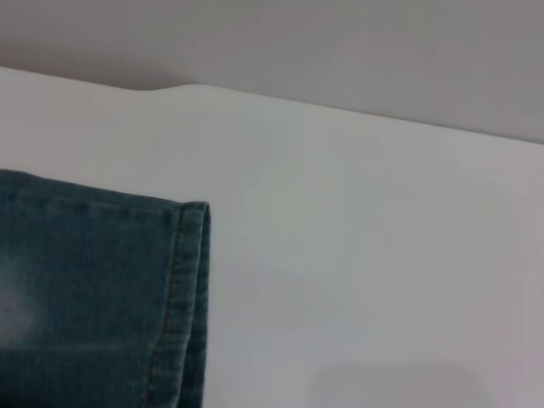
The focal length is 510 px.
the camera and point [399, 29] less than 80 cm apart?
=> Yep.
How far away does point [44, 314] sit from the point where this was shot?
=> 30 cm.
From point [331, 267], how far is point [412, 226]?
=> 8 cm.
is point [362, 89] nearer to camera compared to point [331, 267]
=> Nope.
